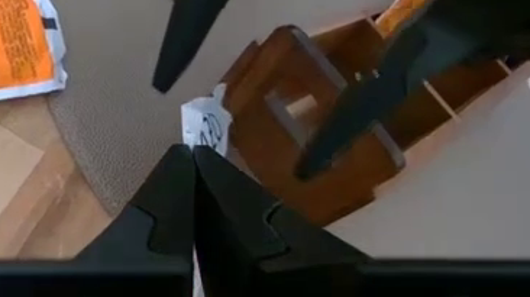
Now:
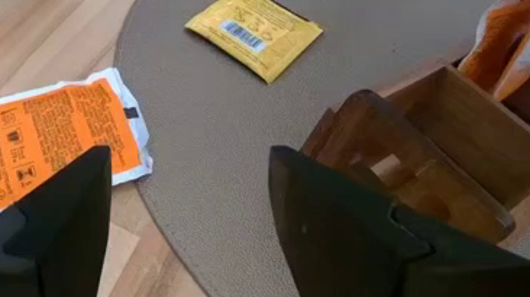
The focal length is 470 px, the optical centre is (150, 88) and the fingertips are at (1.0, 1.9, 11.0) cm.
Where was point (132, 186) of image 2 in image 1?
[42, 99]
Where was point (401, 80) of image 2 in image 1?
[325, 25]
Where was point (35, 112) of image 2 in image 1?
out of view
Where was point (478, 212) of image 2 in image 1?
[377, 150]
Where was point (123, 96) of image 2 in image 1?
[42, 5]
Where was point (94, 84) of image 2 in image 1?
out of view
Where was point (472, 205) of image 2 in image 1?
[373, 143]
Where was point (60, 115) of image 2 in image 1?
out of view
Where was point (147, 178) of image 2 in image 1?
[59, 93]
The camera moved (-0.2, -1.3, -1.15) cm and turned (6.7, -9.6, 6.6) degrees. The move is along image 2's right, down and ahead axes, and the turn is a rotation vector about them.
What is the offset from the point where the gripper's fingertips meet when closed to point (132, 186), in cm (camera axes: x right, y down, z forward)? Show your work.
Match in image 1: (42, 99)
Lens distortion: small
Without the rotation = (42, 99) rotated by (-6.7, 9.6, -6.6) degrees = (127, 161)
Disparity in y = 161 - 186 = -25 px
Pixels from centre = 161 - 88 = 73 px
Depth = (focal length * move down - pixels from centre * move ahead) / disparity = (470 * (-1.3) - 73 * (-1.15)) / (-25) = (-611 - (-83.95)) / (-25) = -527.05 / (-25) = 21.1 cm
Right of the camera = (x - centre x) * depth / focal length = (132 - 150) * 21.1 / 470 = -0.8 cm
Down from the camera = (y - centre y) * depth / focal length = (186 - 88) * 21.1 / 470 = 4.4 cm
From the fingertips = (right, down, depth) - fingertips = (-0.8, 4.4, 21.1) - (1.0, 1.9, 11.0) = (-1.8, 2.5, 10.1) cm
Between the fingers? no
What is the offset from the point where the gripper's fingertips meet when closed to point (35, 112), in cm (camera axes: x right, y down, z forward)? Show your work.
Match in image 1: out of view, so can't triangulate
Depth: about 22.7 cm
Right of the camera = (x - centre x) * depth / focal length = (35 - 150) * 22.7 / 470 = -5.6 cm
Down from the camera = (y - centre y) * depth / focal length = (112 - 88) * 22.7 / 470 = 1.2 cm
From the fingertips = (right, down, depth) - fingertips = (-5.6, 1.2, 22.7) - (1.0, 1.9, 11.0) = (-6.6, -0.7, 11.7) cm
Between the fingers? no
